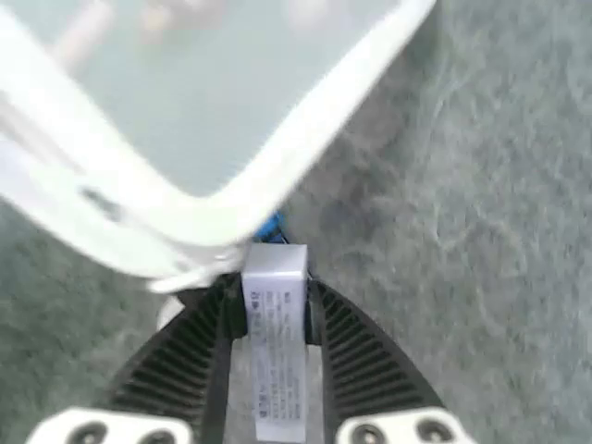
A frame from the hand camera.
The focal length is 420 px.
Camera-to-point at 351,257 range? Roughly 220 mm.
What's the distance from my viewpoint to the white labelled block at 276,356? Roughly 130 mm.
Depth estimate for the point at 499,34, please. Roughly 231 mm.
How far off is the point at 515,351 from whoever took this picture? Roughly 228 mm.
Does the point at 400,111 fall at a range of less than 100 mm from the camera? No.
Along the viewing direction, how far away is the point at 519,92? Roughly 231 mm.
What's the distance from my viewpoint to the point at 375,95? Roughly 222 mm.
